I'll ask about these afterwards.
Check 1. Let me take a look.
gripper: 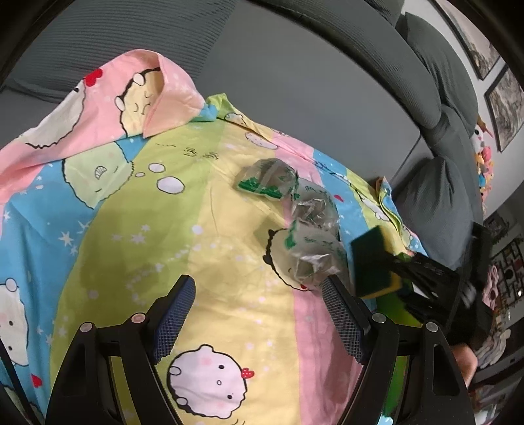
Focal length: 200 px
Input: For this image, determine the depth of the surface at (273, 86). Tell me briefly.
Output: Looks like 42.6 cm.
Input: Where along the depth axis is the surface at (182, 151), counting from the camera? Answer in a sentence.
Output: It's roughly 29.2 cm from the lens.
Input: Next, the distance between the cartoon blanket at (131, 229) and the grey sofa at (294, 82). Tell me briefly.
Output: Somewhere around 49.3 cm.
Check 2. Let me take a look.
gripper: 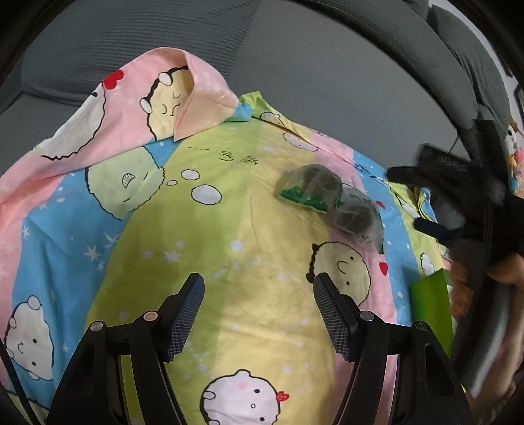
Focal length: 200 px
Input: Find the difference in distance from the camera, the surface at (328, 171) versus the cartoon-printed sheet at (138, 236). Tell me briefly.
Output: 7.9 cm more distance.
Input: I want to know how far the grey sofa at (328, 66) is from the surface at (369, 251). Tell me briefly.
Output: Just about 42.2 cm.
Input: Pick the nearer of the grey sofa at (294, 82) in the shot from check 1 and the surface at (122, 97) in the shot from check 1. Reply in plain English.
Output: The surface at (122, 97) in the shot from check 1, by the look of it.
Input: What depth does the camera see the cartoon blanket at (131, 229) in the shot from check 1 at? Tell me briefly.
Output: Approximately 18.2 cm.
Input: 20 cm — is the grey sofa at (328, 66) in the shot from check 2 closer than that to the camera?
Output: No
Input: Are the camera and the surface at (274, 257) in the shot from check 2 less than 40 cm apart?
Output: Yes
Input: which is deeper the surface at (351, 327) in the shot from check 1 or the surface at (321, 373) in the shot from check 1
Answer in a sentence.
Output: The farther one is the surface at (321, 373) in the shot from check 1.
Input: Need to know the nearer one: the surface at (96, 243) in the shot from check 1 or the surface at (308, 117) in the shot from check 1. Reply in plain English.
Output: The surface at (96, 243) in the shot from check 1, it seems.
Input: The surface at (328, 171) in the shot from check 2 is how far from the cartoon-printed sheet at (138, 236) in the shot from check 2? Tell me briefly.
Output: Straight line: 24.9 cm.
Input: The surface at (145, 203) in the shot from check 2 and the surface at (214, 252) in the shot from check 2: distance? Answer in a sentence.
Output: I get 10.3 cm.
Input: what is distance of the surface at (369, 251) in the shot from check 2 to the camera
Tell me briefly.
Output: 27.8 cm or so.
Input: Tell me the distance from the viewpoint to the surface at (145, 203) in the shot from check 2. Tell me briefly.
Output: About 20.8 cm from the camera.
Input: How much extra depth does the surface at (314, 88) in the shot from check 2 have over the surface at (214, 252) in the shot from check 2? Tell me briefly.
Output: Roughly 19.8 cm.
